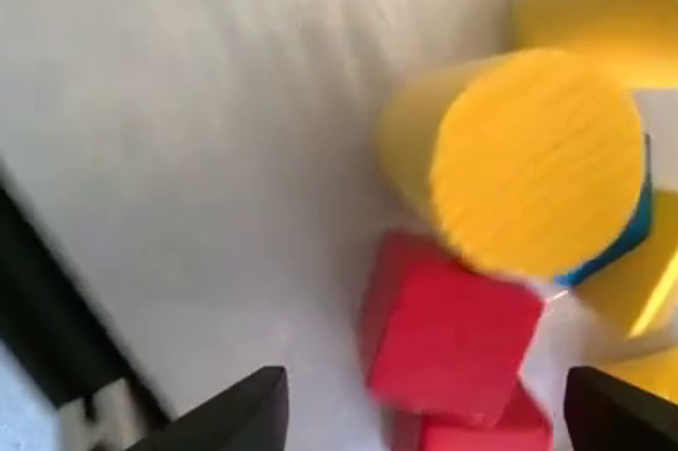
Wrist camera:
how far is the yellow cylinder at x=536, y=161 off the gripper centerline, left or right, in meters? -> 0.012 meters right
How far above or below the gripper's pointing line is the yellow cylinder at x=536, y=161 in the wrist camera image, in meters? -> 0.045 meters up
